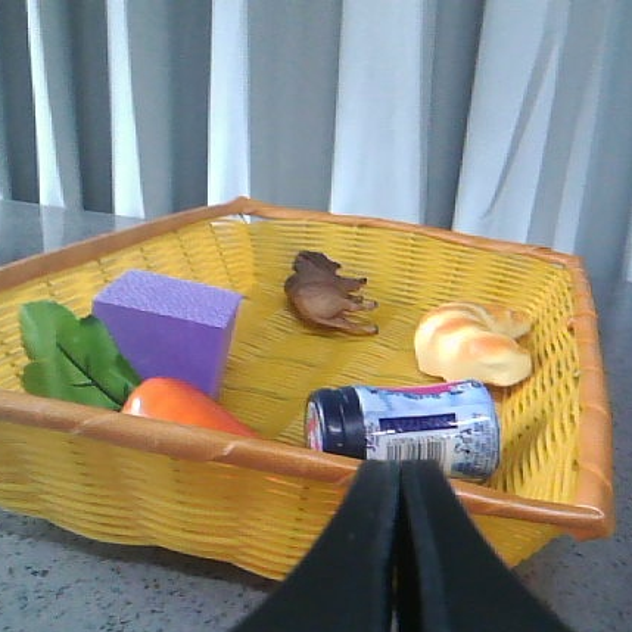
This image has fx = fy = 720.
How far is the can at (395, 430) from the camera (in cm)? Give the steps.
True span ≈ 8.6 cm
Endpoints: (305, 430), (500, 430)
Span in pixels = 500 − 305 = 195 px
Distance = focal length × true span / span in pixels = 720 × 8.6 / 195 = 31.8 cm
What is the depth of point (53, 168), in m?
0.806
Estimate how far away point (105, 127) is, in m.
0.808
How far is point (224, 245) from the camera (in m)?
0.552
